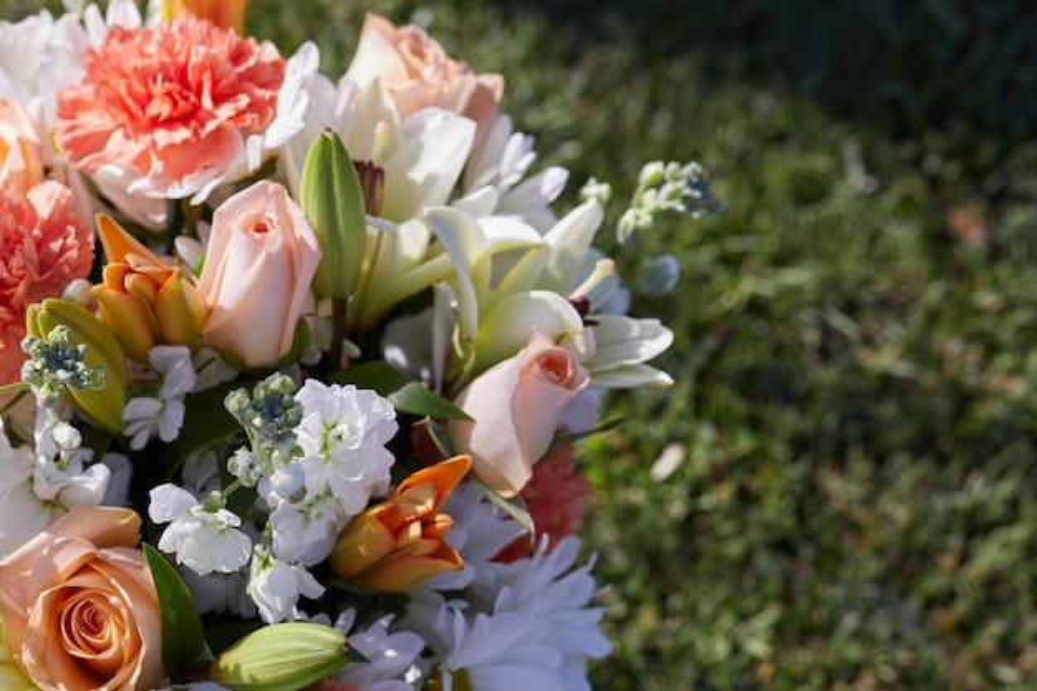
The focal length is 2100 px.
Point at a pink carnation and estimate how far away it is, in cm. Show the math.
Location: (169, 101)
Edge pixels: (55, 130), (284, 73)
Span in pixels = √((284 − 55)² + (130 − 73)²) = 236 px
Real span ≈ 7.3 cm
Distance = focal length × real span / span in pixels = 2100 × 7.3 / 236 = 65.0 cm
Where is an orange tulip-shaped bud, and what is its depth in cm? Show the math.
Location: (144, 295)
Edge pixels: (96, 216), (178, 343)
Span in pixels = √((178 − 96)² + (343 − 216)²) = 151 px
Real span ≈ 4.4 cm
Distance = focal length × real span / span in pixels = 2100 × 4.4 / 151 = 61.2 cm
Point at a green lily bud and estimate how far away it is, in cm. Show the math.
Location: (335, 216)
Edge pixels: (325, 130), (343, 299)
Span in pixels = √((343 − 325)² + (299 − 130)²) = 170 px
Real span ≈ 5.0 cm
Distance = focal length × real span / span in pixels = 2100 × 5.0 / 170 = 61.8 cm
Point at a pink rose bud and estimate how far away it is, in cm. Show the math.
Location: (257, 274)
Edge pixels: (247, 365), (267, 181)
Span in pixels = √((267 − 247)² + (365 − 181)²) = 185 px
Real span ≈ 5.4 cm
Distance = focal length × real span / span in pixels = 2100 × 5.4 / 185 = 61.3 cm
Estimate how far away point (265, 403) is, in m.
0.555
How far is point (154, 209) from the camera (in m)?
0.672
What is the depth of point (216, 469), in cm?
64.6
